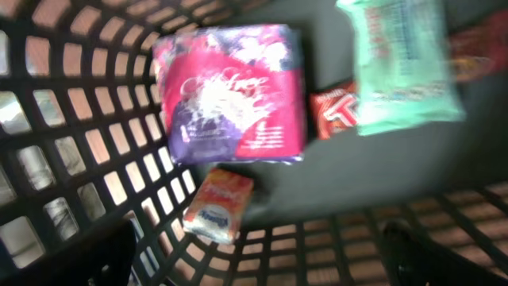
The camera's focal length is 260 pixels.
how much to move the arm left or right and up or down so it lines up with the pale green packet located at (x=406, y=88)
Report lengths in centimeters. Leave out the unit. Count right and down as positive. -> (12.7, -1.9)
If we only count the gripper's forward direction, how far is the pale green packet from the fingertips (centimeters)? Leave out the unit. -> 14.2
I need to center on the basket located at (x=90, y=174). Shift left or right? -> left
Distance the end effector must still advance to come level with the basket (centimeters)? Leave out the unit. -> 8.7
